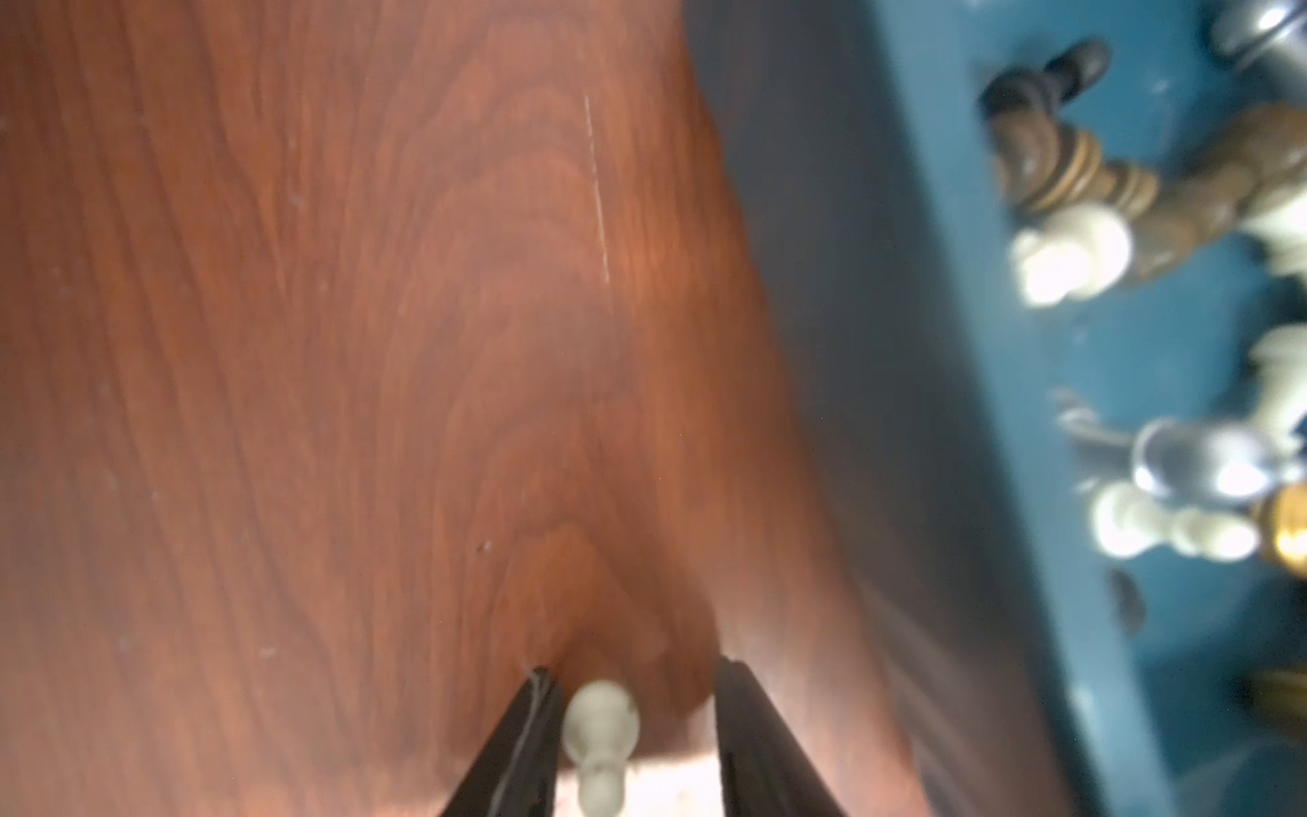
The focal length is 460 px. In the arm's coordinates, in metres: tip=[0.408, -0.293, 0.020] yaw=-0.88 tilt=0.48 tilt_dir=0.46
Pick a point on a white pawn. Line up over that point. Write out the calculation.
White pawn: at (601, 721)
Where the gripper would land: (643, 651)
Error right in the picture ≈ -0.010 m
Error up in the picture ≈ -0.009 m
Picture right, in the arm's axes = (cos(yaw), sin(yaw)) = (cos(-0.88), sin(-0.88)) = (0.637, -0.771)
Picture up, in the arm's axes = (-sin(yaw), cos(yaw)) = (0.771, 0.637)
Move = error right × picture right + error up × picture up = -0.010 × (0.637, -0.771) + (-0.009) × (0.771, 0.637) = (-0.013, 0.002) m
New position = tip + move = (0.408, -0.293) + (-0.013, 0.002) = (0.395, -0.291) m
Length of the move = √((-0.013)² + 0.002²) = 0.013 m
Already lined up (within 0.02 m)? 0.013 < 0.02, so yes
